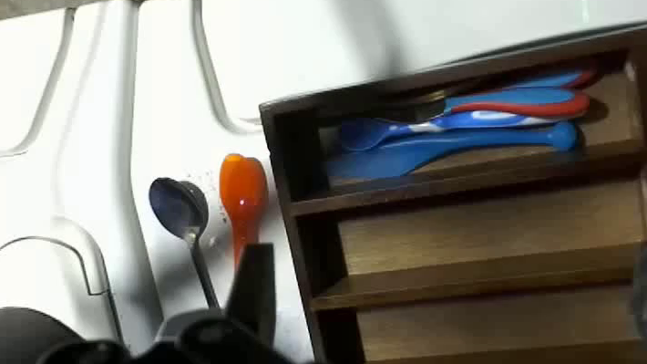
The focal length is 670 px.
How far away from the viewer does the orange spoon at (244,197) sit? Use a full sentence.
Looking through the camera, the orange spoon at (244,197) is about 0.50 m away.
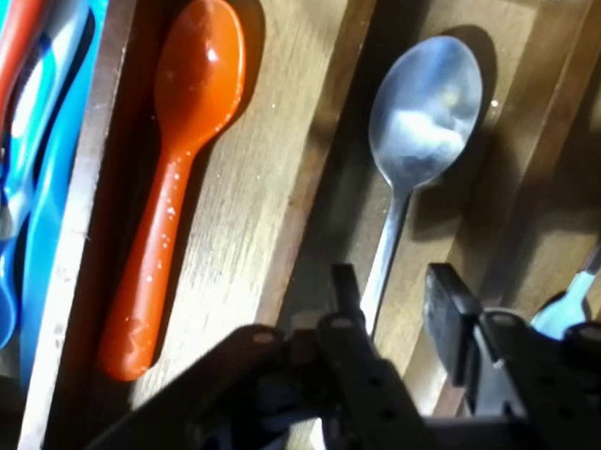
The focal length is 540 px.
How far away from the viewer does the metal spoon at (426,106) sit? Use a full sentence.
Looking through the camera, the metal spoon at (426,106) is about 0.20 m away.
